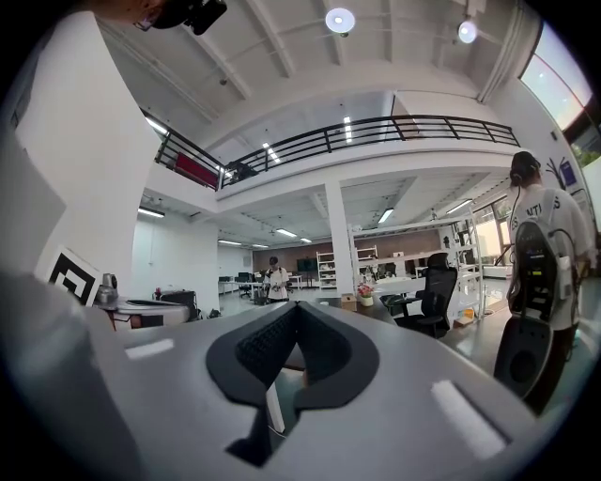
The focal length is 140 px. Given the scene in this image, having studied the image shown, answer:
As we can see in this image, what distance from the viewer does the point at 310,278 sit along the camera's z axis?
5.768m

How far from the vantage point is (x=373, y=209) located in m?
3.670

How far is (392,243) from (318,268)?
3147mm

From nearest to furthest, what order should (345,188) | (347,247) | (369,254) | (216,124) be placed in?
(347,247) → (345,188) → (216,124) → (369,254)

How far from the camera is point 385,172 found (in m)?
1.695

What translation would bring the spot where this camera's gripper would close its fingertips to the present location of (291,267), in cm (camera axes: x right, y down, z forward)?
(-38.3, 123.9, 588.7)

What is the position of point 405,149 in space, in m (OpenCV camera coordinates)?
(1.469, -1.228, 1.541)

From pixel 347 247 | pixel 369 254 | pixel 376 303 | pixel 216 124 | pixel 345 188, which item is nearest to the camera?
pixel 376 303

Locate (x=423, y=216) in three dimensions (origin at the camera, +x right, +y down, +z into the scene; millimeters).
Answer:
(4438, -749, 4190)

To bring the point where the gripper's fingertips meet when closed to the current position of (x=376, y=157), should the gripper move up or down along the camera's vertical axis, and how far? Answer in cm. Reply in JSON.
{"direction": "up", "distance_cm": 121.1}

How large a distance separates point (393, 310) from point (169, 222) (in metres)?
4.802

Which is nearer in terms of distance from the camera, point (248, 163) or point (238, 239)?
point (248, 163)

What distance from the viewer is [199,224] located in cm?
349.8

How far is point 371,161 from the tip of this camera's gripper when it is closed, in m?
2.271

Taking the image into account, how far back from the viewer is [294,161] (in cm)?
245.4

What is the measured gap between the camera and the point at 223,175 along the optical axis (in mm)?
3070

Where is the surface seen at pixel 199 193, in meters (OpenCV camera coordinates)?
(-2.006, -0.858, 2.409)

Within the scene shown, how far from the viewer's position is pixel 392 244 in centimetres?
509.2

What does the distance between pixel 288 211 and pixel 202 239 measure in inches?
101.23

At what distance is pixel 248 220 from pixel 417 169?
150.76 inches

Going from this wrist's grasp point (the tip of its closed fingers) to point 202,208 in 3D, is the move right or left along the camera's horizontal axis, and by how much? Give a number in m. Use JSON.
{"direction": "left", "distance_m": 1.934}

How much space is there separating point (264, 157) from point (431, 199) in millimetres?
4414

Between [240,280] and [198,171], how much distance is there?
3.998m

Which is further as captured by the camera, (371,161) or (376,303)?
(371,161)

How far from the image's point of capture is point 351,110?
3.538 metres

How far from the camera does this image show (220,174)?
118.22 inches

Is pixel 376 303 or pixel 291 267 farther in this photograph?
pixel 291 267
